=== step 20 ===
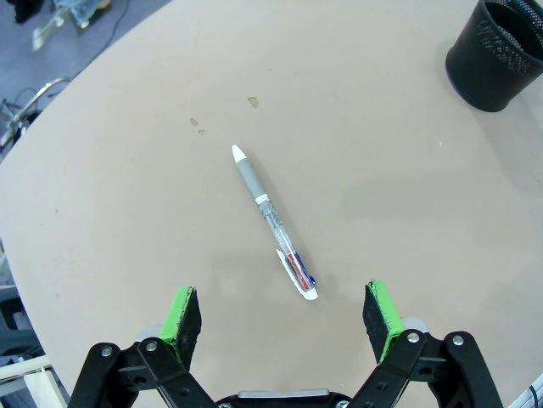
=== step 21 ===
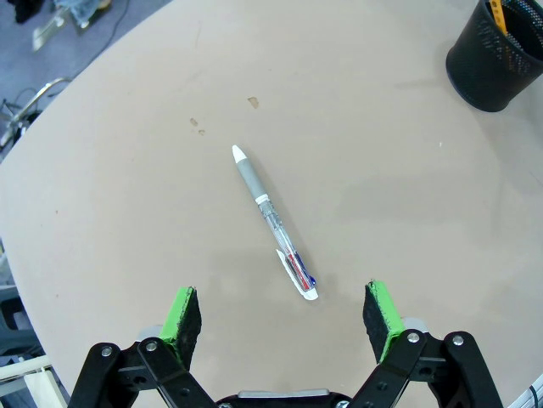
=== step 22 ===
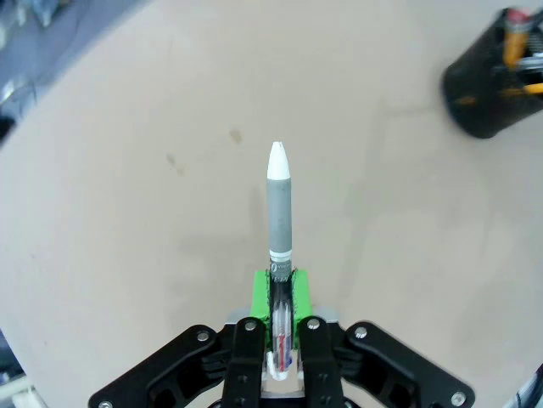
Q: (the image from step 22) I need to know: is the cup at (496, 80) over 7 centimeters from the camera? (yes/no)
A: yes
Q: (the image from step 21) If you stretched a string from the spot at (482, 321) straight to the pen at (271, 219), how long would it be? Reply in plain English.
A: I get 20.9 centimeters.
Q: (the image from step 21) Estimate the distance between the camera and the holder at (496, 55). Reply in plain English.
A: The depth is 16.4 centimeters.
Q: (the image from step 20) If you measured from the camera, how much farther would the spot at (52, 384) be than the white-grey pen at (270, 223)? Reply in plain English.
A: The spot at (52, 384) is 64.7 centimeters farther back.
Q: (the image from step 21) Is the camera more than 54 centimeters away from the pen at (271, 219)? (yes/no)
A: no
